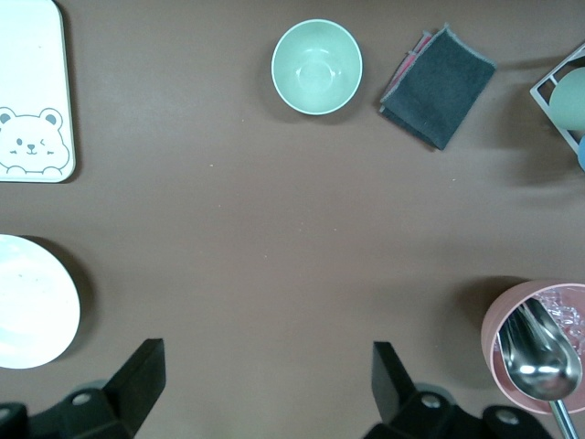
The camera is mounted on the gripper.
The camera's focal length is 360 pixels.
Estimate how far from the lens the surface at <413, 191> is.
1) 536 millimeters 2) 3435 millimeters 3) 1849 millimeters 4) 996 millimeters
1

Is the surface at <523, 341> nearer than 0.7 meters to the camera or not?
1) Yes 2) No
1

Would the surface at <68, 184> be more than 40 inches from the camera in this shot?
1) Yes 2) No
2

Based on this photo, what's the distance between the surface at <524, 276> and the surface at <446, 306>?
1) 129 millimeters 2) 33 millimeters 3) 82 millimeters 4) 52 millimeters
1

